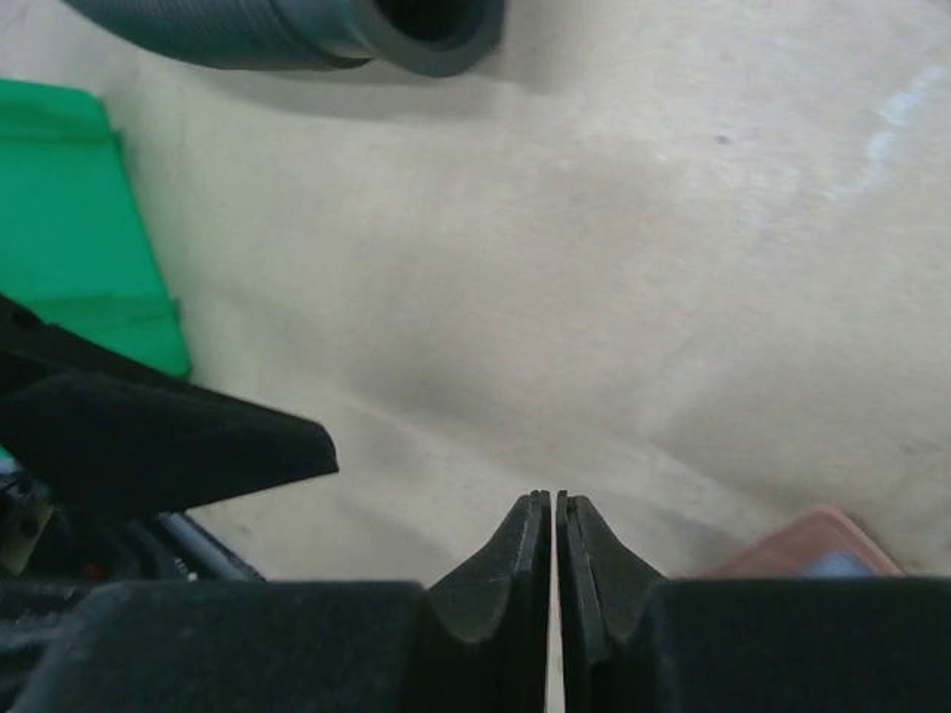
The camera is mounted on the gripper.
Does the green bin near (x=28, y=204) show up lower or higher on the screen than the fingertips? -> Higher
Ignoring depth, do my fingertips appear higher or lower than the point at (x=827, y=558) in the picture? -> Higher
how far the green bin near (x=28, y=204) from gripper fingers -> Approximately 27.9 cm
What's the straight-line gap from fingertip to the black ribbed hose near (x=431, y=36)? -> Approximately 11.4 cm
